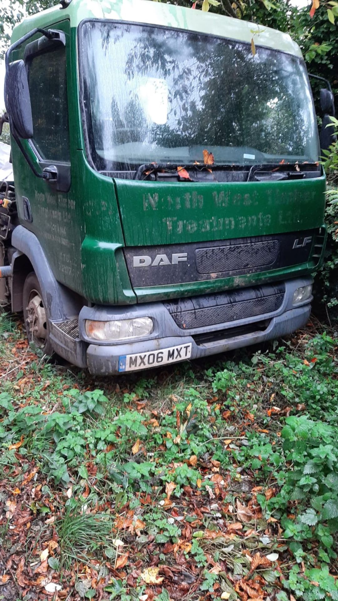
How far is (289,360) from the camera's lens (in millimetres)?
3787

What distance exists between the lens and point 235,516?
251 centimetres

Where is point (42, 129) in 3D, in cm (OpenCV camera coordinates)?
(-96, -129, 336)

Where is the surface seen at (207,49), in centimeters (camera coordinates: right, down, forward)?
(27, -176, 313)

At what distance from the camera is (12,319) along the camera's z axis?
505 cm

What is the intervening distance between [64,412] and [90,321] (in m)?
0.78

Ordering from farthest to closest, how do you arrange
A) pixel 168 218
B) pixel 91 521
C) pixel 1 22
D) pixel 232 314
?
pixel 1 22, pixel 232 314, pixel 168 218, pixel 91 521

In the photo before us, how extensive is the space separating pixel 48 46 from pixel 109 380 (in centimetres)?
247

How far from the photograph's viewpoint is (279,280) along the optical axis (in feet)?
12.0

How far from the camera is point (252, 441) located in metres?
2.98

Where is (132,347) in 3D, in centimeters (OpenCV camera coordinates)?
(-24, 31, 295)

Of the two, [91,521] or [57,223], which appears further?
[57,223]

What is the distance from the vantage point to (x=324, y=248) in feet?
12.6

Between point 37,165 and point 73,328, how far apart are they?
1.29 metres

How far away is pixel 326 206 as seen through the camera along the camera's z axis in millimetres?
4500

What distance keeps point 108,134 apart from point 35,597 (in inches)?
99.5

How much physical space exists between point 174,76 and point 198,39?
36 centimetres

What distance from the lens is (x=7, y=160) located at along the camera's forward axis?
6.14 m

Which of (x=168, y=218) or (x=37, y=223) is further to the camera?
(x=37, y=223)

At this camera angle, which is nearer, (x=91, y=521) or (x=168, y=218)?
(x=91, y=521)

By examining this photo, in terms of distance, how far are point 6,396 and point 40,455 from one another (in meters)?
0.71

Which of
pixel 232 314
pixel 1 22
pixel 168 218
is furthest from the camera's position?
pixel 1 22

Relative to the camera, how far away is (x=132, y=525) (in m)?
2.40
